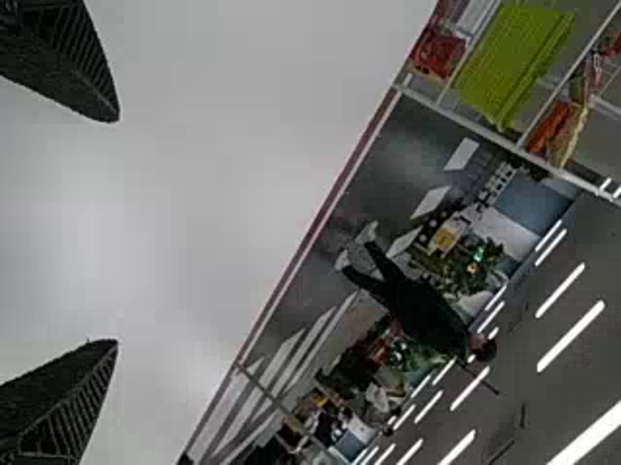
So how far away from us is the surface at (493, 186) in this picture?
About 35.1 ft.

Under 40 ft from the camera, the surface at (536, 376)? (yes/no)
yes

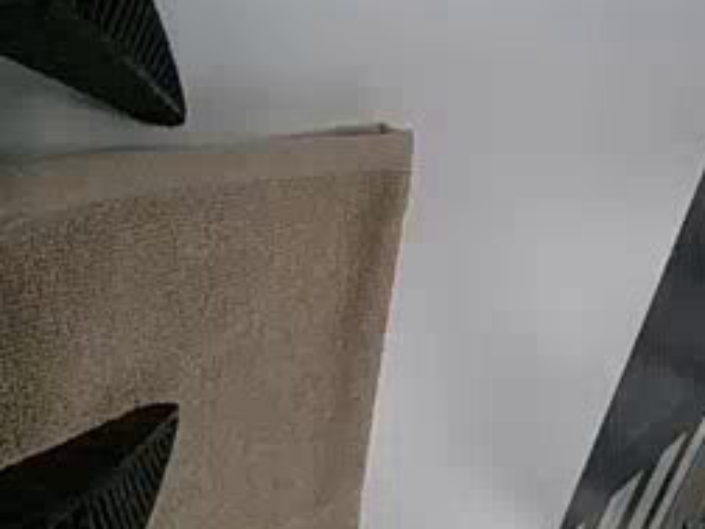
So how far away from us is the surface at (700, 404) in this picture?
About 16.1 ft.

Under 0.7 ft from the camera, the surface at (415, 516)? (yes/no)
no

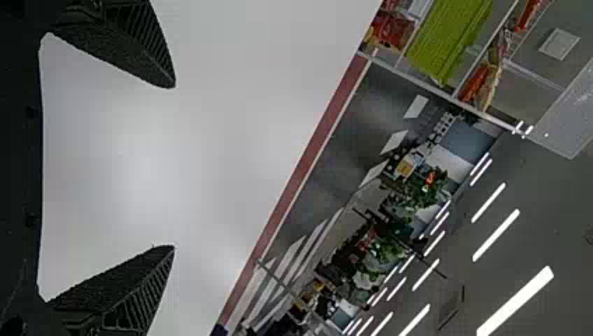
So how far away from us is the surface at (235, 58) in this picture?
About 1.0 ft.

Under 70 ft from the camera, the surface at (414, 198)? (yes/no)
yes

